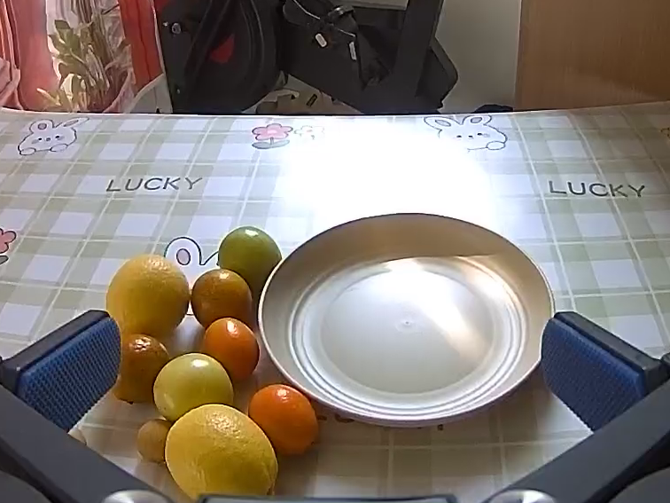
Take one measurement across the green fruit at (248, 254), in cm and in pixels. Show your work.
Actual size ≈ 4.0 cm
Edge pixels: (228, 234), (268, 275)
Apparent size = √((268 - 228)² + (275 - 234)²) = 57 px
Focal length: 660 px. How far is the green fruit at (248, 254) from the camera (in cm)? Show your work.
Depth = focal length × actual size / apparent size = 660 × 4.0 / 57 = 46.3 cm
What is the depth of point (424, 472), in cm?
33.6
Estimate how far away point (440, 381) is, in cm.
38.8
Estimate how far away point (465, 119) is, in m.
0.675
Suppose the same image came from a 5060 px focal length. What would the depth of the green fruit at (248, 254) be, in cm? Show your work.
Depth = focal length × actual size / apparent size = 5060 × 4.0 / 57 = 355.1 cm
